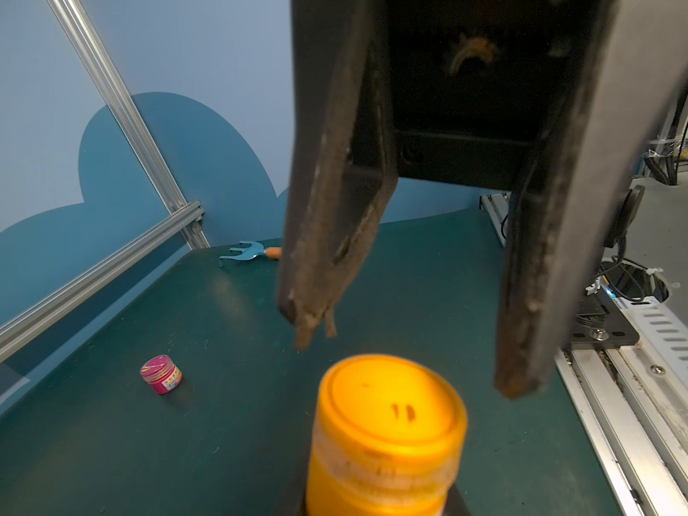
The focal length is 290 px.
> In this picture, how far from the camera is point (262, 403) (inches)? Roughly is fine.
~12 in
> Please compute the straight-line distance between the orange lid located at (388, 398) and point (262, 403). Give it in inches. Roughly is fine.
~12 in
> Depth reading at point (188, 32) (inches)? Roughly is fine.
~22 in
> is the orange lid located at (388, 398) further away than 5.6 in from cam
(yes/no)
no
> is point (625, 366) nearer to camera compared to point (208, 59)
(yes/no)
yes
